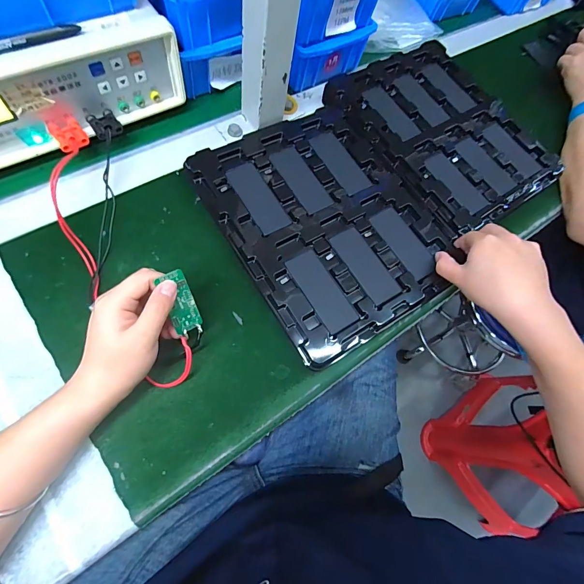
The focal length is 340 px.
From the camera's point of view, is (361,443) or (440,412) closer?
(361,443)

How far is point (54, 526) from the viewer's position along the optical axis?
267mm

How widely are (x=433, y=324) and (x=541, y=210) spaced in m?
0.736

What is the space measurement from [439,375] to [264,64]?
3.572 ft

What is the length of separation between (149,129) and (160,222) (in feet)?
0.465

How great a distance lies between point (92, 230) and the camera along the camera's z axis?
0.353 metres

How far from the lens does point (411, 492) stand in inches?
43.02

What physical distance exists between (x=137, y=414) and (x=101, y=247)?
0.570 ft

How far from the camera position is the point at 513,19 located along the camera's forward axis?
1.983 ft

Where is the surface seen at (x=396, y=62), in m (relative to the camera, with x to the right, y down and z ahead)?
(0.148, -0.327, 0.479)

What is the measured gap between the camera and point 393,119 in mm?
445

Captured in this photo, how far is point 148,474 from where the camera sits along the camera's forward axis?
28.8 cm

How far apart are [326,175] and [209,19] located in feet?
0.681

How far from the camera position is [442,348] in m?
1.154

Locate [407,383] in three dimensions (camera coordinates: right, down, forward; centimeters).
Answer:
(40.7, 32.2, 118.3)

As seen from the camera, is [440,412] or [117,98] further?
[440,412]

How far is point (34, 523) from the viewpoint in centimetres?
26.5

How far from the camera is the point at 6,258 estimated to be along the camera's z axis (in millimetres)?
336

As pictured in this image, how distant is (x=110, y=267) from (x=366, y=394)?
0.420m

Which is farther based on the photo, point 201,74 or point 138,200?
point 201,74

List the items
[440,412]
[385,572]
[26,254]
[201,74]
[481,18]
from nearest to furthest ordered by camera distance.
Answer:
1. [385,572]
2. [26,254]
3. [201,74]
4. [481,18]
5. [440,412]

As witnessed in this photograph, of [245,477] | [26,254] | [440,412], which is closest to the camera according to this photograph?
[26,254]

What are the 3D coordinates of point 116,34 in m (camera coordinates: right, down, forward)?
(-0.173, -0.254, 0.332)
